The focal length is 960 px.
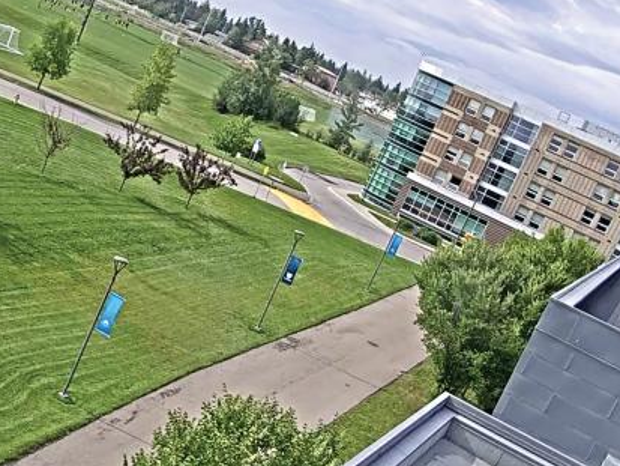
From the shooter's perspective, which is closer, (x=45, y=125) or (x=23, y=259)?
(x=23, y=259)

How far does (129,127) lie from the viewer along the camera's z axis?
56429mm

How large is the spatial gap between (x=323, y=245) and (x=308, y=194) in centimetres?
1763

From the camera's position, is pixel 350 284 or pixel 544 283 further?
pixel 350 284

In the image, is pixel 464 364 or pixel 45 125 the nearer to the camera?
pixel 464 364

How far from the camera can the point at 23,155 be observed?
4837cm

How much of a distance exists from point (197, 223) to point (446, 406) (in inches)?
1337

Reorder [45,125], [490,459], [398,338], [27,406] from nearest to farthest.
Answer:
[490,459] < [27,406] < [398,338] < [45,125]

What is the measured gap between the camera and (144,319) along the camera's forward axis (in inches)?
1354

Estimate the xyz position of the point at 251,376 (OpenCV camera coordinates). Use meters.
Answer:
(-2.01, 4.92, 32.95)

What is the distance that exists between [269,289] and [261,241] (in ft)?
29.1

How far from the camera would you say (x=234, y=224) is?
177ft

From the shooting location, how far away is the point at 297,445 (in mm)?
17006

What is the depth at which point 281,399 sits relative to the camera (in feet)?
105

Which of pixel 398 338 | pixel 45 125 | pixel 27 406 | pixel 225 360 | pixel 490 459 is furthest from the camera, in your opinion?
pixel 45 125

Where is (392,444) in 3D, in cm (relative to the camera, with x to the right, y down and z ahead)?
(131, 334, 1508)

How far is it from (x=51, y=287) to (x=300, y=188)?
45.4 metres

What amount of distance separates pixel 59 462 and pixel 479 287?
17235 mm

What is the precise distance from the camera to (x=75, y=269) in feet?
118

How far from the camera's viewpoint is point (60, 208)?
42255 millimetres

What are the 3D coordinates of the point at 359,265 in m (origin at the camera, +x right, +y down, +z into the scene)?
(3.01, 1.97, 58.42)

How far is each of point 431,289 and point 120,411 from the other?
15.7m

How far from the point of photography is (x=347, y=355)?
3976 centimetres
